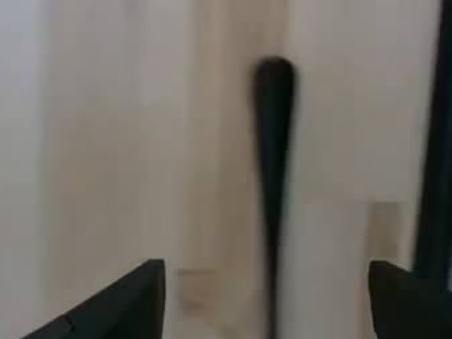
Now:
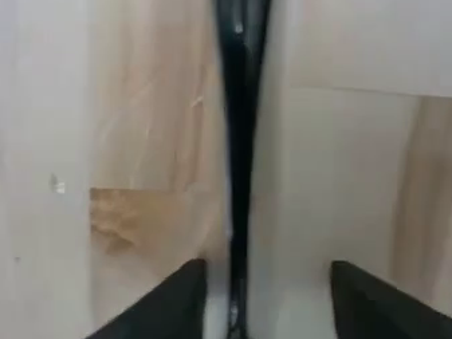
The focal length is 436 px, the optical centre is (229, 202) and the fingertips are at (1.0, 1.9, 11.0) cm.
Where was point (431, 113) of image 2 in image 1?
[379, 215]
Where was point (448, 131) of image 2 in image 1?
[388, 226]
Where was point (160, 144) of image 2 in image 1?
[223, 238]
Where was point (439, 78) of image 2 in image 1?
[382, 186]
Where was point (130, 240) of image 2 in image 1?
[201, 303]
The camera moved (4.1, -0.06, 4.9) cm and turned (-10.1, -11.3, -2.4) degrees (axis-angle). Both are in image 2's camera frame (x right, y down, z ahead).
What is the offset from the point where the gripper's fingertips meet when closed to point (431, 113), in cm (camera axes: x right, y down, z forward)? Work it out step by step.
In image 1: (379, 215)
Lens distortion: small
Corrected for the turn = (379, 215) rotated by (10.1, 11.3, 2.4) degrees = (487, 144)
Shift in x = 487 − 431 = 56 px
Pixels from centre = 487 − 229 = 258 px
Depth = (focal length × move right − pixels from centre × move ahead) / shift = (436 × 4.1 − 258 × 4.9) / 56 = (1787.6 − 1264.2) / 56 = 523.4 / 56 = 9.3 cm
Right of the camera = (x − centre x) × depth / focal length = (431 − 229) × 9.3 / 436 = 4.3 cm
Down from the camera = (y − centre y) × depth / focal length = (113 − 202) × 9.3 / 436 = -1.9 cm
Offset = (right, down, depth) − fingertips = (4.3, -1.9, 9.3) − (1.0, 1.9, 11.0) = (3.3, -3.8, -1.7) cm
Would closing now pinch that exact spot? no
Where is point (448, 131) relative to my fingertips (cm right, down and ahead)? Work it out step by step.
In image 1: (388, 226)
Lens distortion: small
Corrected for the turn = (388, 226) rotated by (10.1, 11.3, 2.4) degrees = (496, 156)
Shift in x = 496 − 448 = 48 px
Pixels from centre = 496 − 229 = 267 px
Depth = (focal length × move right − pixels from centre × move ahead) / shift = (436 × 4.1 − 267 × 4.9) / 48 = (1787.6 − 1308.3) / 48 = 479.3 / 48 = 10.0 cm
Right of the camera = (x − centre x) × depth / focal length = (448 − 229) × 10.0 / 436 = 5.0 cm
Down from the camera = (y − centre y) × depth / focal length = (131 − 202) × 10.0 / 436 = -1.6 cm
Offset = (right, down, depth) − fingertips = (5.0, -1.6, 10.0) − (1.0, 1.9, 11.0) = (4.0, -3.5, -1.0) cm
Would closing now pinch that exact spot? no
